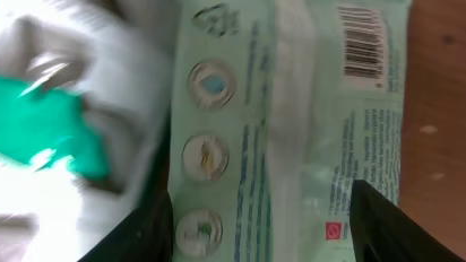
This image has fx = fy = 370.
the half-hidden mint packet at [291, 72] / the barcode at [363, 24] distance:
28 millimetres
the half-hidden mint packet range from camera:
95 millimetres
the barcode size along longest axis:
24 millimetres
